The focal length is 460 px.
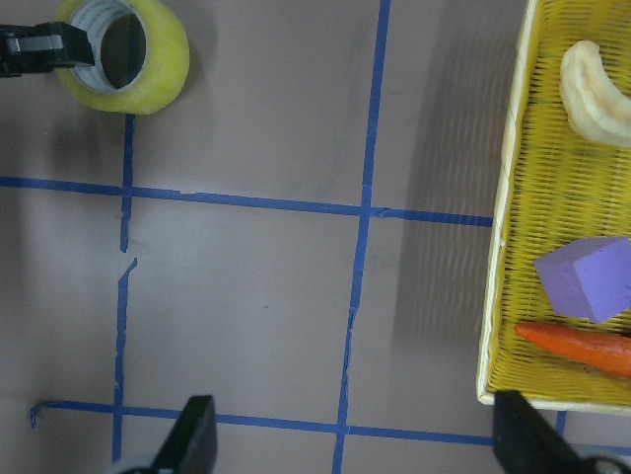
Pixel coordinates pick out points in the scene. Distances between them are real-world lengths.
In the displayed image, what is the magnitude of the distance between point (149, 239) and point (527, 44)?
1.295 ft

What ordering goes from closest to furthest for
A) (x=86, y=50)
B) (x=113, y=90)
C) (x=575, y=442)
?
(x=86, y=50), (x=113, y=90), (x=575, y=442)

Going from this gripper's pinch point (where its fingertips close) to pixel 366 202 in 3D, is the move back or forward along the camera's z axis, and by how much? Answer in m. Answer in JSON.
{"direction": "forward", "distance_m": 0.302}

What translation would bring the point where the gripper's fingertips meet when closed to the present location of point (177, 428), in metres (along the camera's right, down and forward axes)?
(-0.050, -0.007, -0.037)

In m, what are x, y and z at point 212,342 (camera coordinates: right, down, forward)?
(-0.110, 0.109, 0.481)

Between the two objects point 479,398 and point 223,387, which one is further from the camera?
point 223,387

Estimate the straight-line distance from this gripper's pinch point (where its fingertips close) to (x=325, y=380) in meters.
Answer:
0.337

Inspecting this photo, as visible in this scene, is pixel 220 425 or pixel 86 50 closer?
pixel 86 50

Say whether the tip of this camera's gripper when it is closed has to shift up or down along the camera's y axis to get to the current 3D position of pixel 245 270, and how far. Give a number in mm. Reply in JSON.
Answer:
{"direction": "up", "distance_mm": 25}

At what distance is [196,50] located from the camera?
448mm

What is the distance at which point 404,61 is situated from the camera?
1.460 feet

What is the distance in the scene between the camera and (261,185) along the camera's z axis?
1.512 ft

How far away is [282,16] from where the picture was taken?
44.2cm

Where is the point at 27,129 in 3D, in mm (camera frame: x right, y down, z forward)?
(-291, -109, 458)

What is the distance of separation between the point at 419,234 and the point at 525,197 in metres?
0.109

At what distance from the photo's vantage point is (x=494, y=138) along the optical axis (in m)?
0.454

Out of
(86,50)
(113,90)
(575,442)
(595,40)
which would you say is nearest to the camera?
(86,50)

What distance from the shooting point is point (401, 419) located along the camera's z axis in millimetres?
489

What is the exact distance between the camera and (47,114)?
456mm

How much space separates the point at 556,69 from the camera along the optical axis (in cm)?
43.7

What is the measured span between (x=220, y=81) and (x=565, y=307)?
0.397 metres

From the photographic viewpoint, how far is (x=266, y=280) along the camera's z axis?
47.2cm

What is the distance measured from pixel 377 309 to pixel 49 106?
388 millimetres

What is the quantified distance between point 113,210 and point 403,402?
14.24 inches

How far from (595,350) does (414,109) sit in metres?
0.293

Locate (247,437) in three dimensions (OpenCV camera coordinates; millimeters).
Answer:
(-74, 215, 493)

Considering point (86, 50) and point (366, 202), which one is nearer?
point (86, 50)
